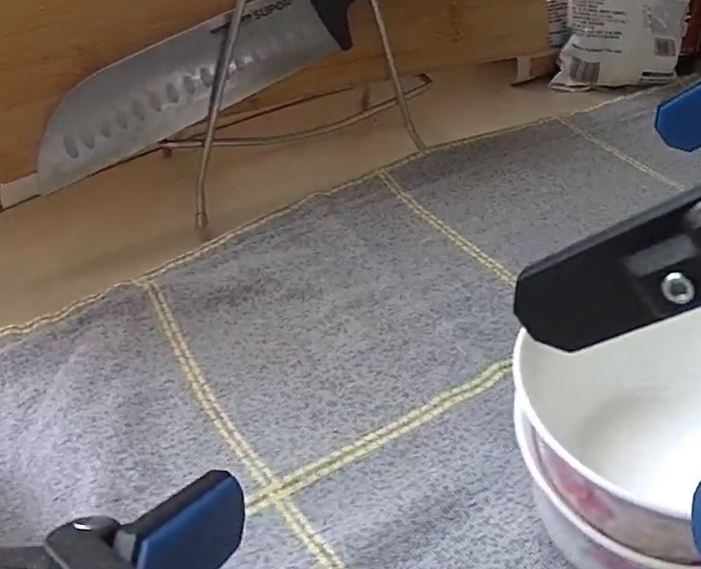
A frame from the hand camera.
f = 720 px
- What's the distance from my viewpoint to point [202, 283]?
A: 14 inches
B: 4 inches
C: 25 inches
D: 7 inches
- A
- Camera-to-stacked bowls at [688, 434] range?
A: 9 inches
B: 18 inches
C: 5 inches
- A
- For the log: distance between the stacked bowls at [688, 434] and point [14, 381]?
A: 11 inches
B: 3 inches
C: 6 inches
D: 21 inches
- A
- delta depth point [558, 60] vs point [187, 540]?
A: 16 inches
B: 8 inches
- A
